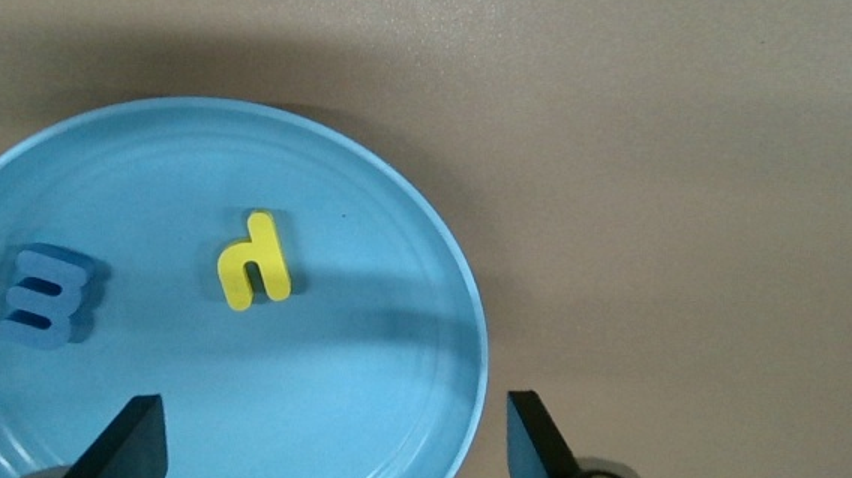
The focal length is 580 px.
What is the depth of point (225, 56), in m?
0.196
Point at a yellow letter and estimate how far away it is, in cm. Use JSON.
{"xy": [263, 250], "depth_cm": 20.4}
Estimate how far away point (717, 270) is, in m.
0.234
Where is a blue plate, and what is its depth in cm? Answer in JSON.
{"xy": [323, 408], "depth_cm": 22.9}
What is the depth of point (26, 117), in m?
0.195
